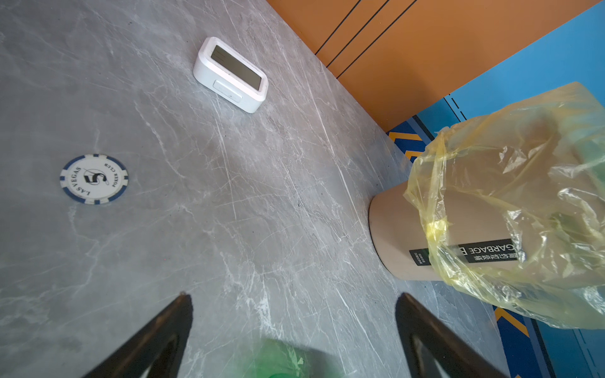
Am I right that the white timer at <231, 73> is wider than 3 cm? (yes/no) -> Yes.
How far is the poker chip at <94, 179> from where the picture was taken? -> I'd say 17 cm.
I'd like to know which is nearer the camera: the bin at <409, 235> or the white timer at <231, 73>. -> The white timer, it seems.
